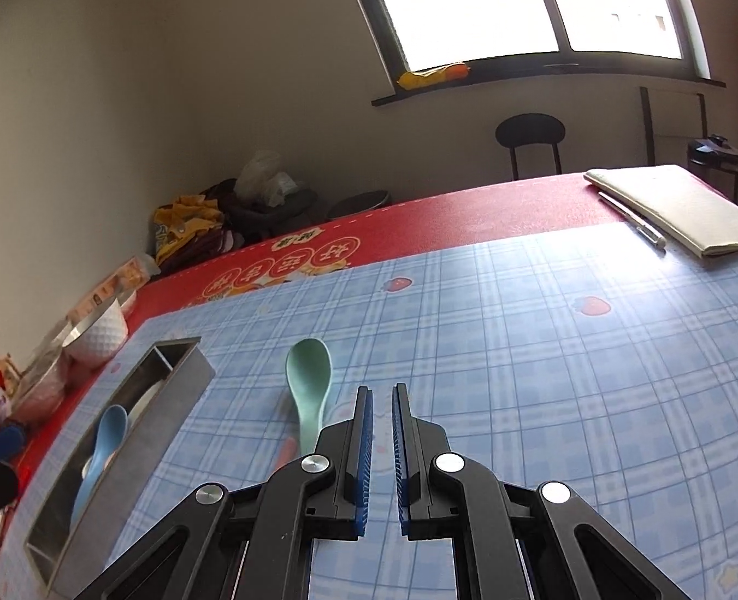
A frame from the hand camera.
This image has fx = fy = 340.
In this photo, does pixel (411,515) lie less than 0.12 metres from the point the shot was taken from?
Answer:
Yes
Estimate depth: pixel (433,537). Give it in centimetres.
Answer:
Looking through the camera, pixel (433,537) is about 6.2 centimetres away.
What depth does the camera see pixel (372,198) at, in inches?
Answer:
The estimated depth of pixel (372,198) from the camera is 45.5 inches.
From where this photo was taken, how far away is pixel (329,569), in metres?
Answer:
Pixel (329,569) sits 0.123 metres from the camera.
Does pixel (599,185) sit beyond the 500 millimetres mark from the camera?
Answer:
No
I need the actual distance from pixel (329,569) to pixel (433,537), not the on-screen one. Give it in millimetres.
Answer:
The estimated distance from pixel (433,537) to pixel (329,569) is 102 millimetres.
